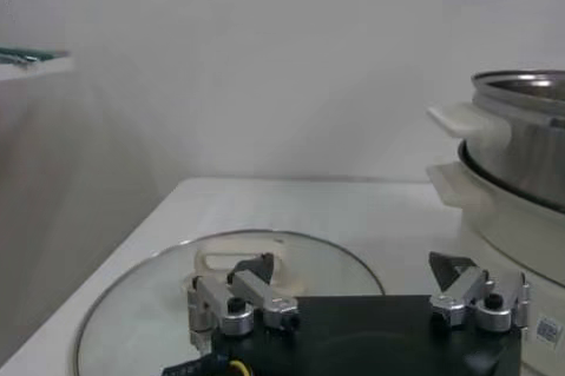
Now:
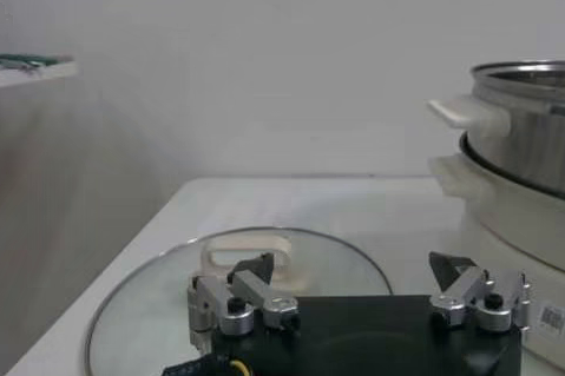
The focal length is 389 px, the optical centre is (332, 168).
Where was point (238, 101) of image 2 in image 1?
[237, 102]
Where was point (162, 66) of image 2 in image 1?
[160, 65]
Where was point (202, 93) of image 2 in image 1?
[200, 93]
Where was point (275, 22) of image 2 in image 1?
[276, 24]
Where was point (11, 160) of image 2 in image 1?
[5, 155]
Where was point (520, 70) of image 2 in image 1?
[521, 78]
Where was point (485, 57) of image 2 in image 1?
[484, 64]
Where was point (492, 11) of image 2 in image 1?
[493, 18]
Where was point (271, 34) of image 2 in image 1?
[272, 36]
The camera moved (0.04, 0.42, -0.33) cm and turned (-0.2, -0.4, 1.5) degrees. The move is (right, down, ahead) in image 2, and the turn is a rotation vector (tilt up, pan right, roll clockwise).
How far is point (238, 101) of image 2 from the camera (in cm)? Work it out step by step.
In image 1: (237, 102)
Lens distortion: small
Corrected for the turn = (237, 102) rotated by (0.2, 0.4, -1.5) degrees = (238, 103)
Parallax in y = 103 - 101 = 2 px, too small to triangulate
Depth by eye: about 66.1 cm
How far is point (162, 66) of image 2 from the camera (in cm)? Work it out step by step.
In image 1: (160, 65)
Lens distortion: small
Corrected for the turn = (160, 65) rotated by (0.2, 0.4, -1.5) degrees = (160, 68)
Parallax in x = 160 - 162 = -2 px, too small to triangulate
Depth by eye: about 64.2 cm
